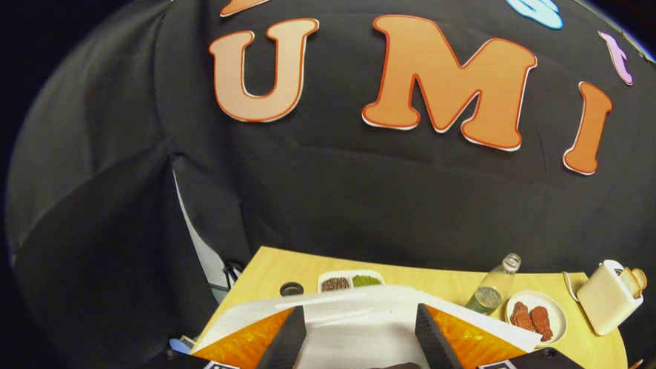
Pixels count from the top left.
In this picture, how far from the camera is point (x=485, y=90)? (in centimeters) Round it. 37 centimeters from the camera.
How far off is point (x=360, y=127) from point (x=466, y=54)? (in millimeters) Roughly 294 millimeters in a straight line.
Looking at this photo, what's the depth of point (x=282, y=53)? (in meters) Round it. It's about 0.45 meters away.
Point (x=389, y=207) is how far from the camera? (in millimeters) 555 millimeters or so.
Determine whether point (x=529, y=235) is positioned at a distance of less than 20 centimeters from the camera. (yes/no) No
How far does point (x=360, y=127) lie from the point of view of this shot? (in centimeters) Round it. About 49 centimeters from the camera.
